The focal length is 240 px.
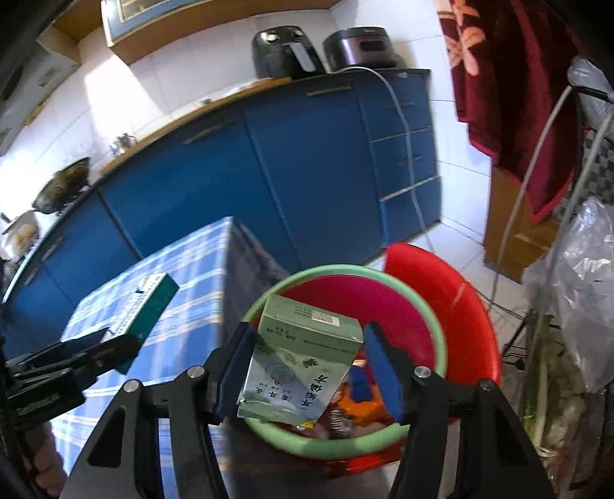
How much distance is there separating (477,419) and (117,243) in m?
0.814

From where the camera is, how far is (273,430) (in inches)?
6.32

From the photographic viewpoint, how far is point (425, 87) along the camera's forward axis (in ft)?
2.229

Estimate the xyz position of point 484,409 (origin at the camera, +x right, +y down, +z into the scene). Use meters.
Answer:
(0.059, 0.048, 0.050)

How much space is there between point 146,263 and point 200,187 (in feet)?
0.897

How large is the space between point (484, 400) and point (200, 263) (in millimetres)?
365

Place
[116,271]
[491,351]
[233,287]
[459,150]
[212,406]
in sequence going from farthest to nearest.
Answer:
[459,150]
[116,271]
[233,287]
[491,351]
[212,406]

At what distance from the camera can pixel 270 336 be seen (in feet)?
0.362

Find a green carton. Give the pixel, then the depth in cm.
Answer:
(303,361), 11.4 cm

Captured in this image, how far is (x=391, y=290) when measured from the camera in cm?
29.9

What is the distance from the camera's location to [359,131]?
69.3 centimetres

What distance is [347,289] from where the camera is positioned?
0.338 metres

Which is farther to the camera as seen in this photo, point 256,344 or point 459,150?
point 459,150

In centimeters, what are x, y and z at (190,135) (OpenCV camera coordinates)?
(-31.4, -35.0, 50.1)

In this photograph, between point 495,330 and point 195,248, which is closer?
point 195,248

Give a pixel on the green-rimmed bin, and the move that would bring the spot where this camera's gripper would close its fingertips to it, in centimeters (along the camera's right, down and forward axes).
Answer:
(434, 330), offset (14.0, 3.6, 10.0)

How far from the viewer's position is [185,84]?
2.395ft

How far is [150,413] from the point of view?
5.9cm

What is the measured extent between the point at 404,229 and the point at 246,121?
2.591 ft
